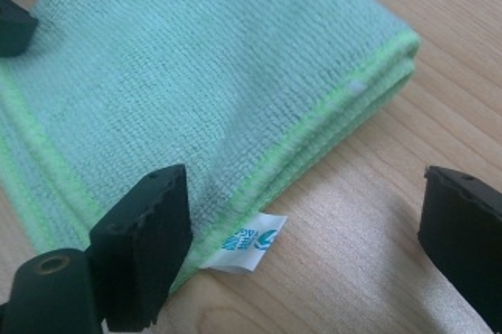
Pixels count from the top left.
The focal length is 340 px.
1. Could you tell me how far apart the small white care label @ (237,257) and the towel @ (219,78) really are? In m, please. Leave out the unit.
0.053
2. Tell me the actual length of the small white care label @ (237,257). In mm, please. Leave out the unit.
22
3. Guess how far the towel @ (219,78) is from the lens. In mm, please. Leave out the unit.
102
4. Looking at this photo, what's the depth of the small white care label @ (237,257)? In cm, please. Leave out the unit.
9.4
